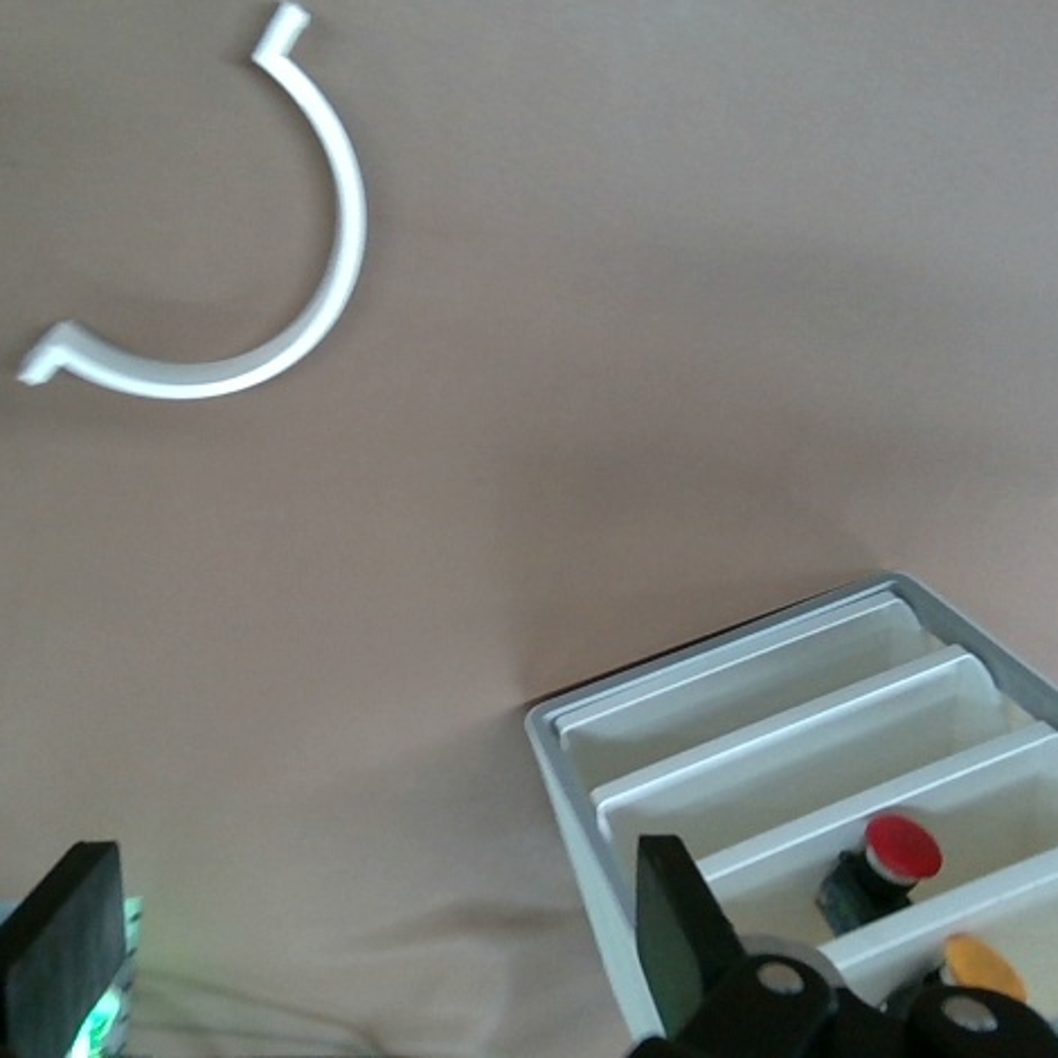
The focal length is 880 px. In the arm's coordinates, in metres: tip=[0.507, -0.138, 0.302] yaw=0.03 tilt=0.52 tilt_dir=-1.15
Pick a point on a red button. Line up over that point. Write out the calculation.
Red button: pixel (899, 843)
Where the gripper would land: (276, 327)
Gap right in the image ~ 0.282 m
Gap up in the image ~ -0.247 m
Image right, in the arm's axes = (cos(yaw), sin(yaw)) = (cos(0.03), sin(0.03)) = (1.000, 0.030)
Image up, in the arm's axes = (-sin(yaw), cos(yaw)) = (-0.030, 1.000)
Move = gap right * image right + gap up * image up = 0.282 * (1.000, 0.030) + (-0.247) * (-0.030, 1.000) = (0.289, -0.239) m
New position = tip + move = (0.507, -0.138) + (0.289, -0.239) = (0.796, -0.377) m
Distance to move = sqrt(0.289**2 + (-0.239)**2) = 0.375 m
Lined up before moving (within 0.02 m)? 0.375 >= 0.02, so no
